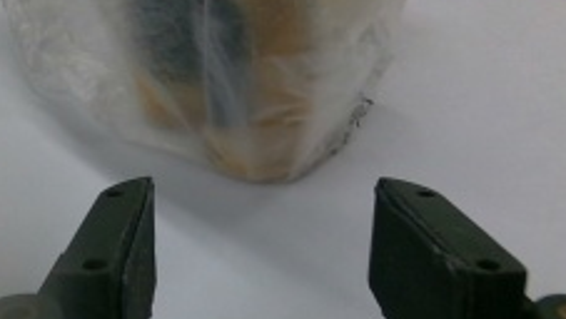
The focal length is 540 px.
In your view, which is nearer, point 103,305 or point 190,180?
point 103,305

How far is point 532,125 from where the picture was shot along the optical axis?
0.296 metres

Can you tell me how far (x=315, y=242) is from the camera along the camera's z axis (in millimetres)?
237

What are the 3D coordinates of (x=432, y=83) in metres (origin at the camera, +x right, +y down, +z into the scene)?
(0.085, -0.043, 0.328)

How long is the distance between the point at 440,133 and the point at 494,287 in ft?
0.756

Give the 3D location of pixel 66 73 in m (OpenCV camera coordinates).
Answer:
(-0.130, -0.052, 0.313)

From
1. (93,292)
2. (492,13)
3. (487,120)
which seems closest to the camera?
(93,292)

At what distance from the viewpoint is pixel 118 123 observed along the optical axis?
297 millimetres

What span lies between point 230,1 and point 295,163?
84 mm

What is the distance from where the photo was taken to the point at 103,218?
88mm

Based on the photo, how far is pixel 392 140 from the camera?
0.289 m

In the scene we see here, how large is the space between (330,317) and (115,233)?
14.1cm

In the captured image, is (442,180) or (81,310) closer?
(81,310)

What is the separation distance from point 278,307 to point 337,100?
93 mm

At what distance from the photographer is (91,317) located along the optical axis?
0.070 metres

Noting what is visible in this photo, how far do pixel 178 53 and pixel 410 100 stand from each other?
0.140 m

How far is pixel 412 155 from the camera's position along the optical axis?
0.281 m

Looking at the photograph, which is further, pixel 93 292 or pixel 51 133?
pixel 51 133

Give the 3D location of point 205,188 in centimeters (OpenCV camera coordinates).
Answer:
(-3.9, 1.4, 26.6)

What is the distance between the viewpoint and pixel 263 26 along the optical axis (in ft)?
0.682

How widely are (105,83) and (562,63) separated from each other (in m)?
0.264

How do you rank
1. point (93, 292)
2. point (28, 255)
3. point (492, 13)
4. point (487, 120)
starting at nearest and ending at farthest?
point (93, 292) < point (28, 255) < point (487, 120) < point (492, 13)

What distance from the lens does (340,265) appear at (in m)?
0.227
